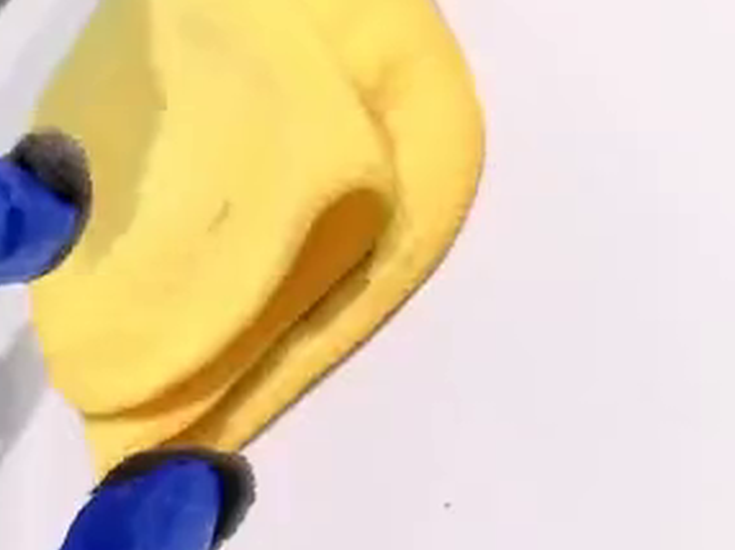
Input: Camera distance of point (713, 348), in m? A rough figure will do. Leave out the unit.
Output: 0.16
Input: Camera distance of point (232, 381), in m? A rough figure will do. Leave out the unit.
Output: 0.24
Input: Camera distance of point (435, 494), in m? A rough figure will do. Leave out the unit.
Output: 0.19
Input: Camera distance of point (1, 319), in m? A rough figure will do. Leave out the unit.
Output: 0.36
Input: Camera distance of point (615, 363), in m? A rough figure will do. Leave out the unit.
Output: 0.17
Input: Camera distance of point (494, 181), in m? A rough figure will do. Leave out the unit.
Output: 0.21
